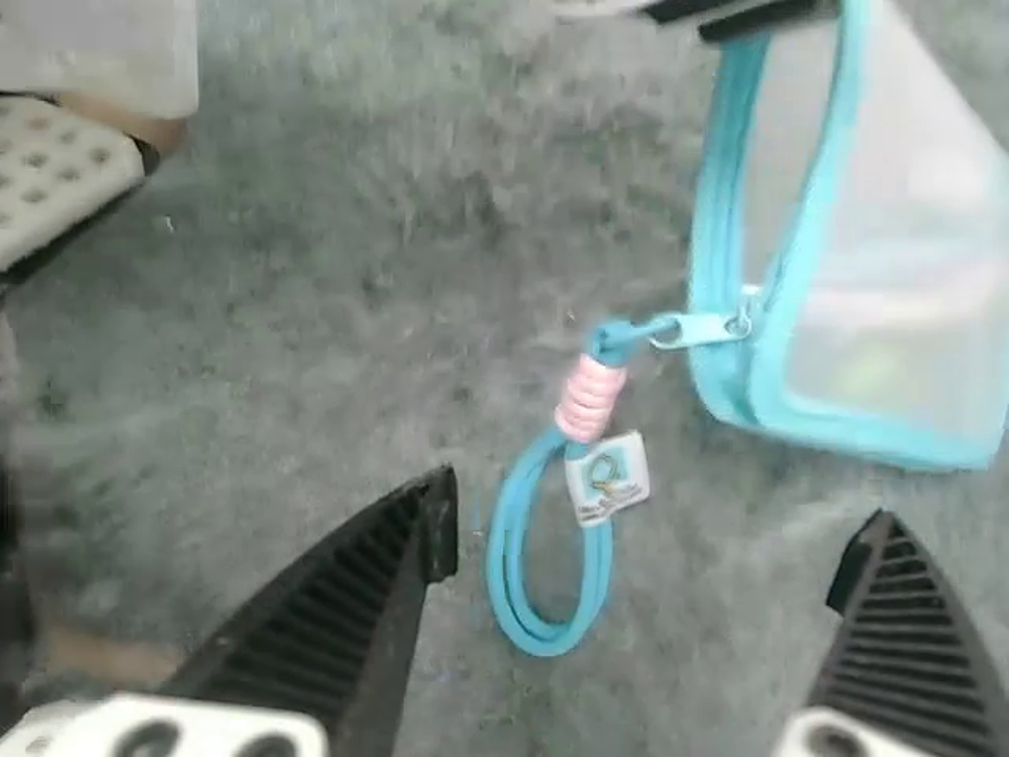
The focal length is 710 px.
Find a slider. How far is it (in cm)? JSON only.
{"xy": [702, 328], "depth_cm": 21.7}
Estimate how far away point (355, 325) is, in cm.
23.4
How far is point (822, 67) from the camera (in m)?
0.297
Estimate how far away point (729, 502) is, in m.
0.270
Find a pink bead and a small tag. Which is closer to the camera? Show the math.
Pink bead: at (587, 395), depth ~ 23.3 cm
Small tag: at (609, 473), depth ~ 25.7 cm
Compare the depths: 23.3 < 25.7
Answer: pink bead
